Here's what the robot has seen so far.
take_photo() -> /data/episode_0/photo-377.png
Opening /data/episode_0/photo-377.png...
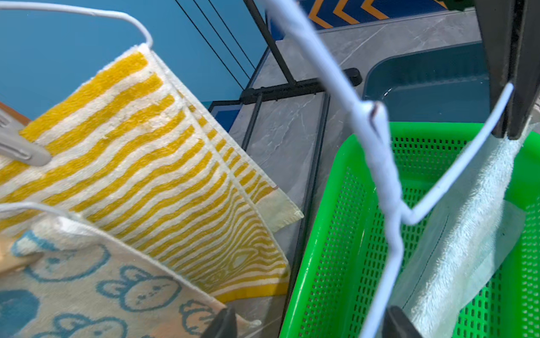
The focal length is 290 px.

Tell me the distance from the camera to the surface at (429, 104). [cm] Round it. 48
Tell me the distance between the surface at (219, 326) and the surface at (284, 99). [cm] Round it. 65
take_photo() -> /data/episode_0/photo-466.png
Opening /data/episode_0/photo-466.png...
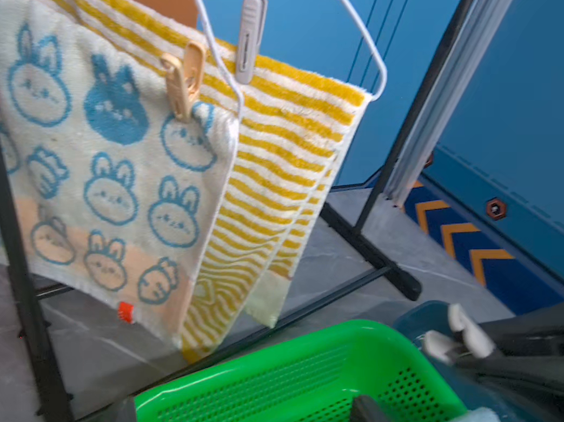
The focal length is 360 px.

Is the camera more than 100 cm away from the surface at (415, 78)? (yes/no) no
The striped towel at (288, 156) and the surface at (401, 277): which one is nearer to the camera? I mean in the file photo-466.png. striped towel at (288, 156)
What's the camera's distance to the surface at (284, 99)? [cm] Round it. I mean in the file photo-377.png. 70
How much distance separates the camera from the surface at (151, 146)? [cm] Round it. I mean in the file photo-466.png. 28
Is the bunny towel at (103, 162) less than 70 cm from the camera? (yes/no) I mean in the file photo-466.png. yes
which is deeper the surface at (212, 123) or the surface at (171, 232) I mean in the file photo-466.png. surface at (171, 232)
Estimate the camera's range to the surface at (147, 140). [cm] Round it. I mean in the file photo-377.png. 24
